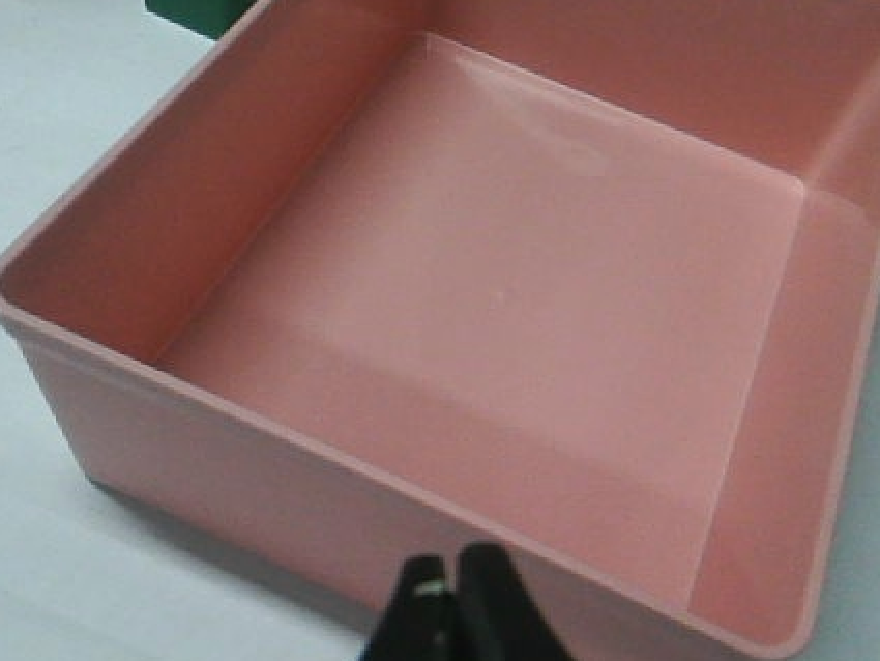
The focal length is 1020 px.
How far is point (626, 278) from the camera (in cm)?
45.5
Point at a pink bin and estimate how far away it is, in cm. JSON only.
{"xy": [493, 245], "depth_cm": 45.3}
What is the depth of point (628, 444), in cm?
40.1
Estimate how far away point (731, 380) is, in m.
0.430
